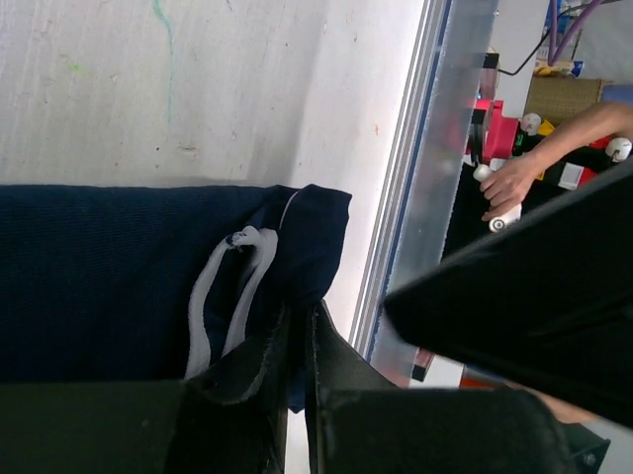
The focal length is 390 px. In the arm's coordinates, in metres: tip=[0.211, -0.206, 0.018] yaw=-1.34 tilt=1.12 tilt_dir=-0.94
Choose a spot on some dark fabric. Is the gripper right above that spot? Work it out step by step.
Dark fabric: pixel (102, 264)
Going straight down, the gripper lands at: (265, 291)
Gap right in the picture ≈ -0.065 m
Gap up in the picture ≈ 0.050 m
Picture right, in the arm's axes = (cos(yaw), sin(yaw)) = (cos(-1.34), sin(-1.34)) = (0.229, -0.973)
Picture up, in the arm's axes = (-sin(yaw), cos(yaw)) = (0.973, 0.229)
Move = gap right · picture right + gap up · picture up = -0.065 · (0.229, -0.973) + 0.050 · (0.973, 0.229) = (0.034, 0.075) m
New position = tip + move = (0.211, -0.206) + (0.034, 0.075) = (0.245, -0.131) m
Distance to move = √(0.034² + 0.075²) = 0.082 m
Lined up (within 0.02 m)? 0.082 ≥ 0.02, so no
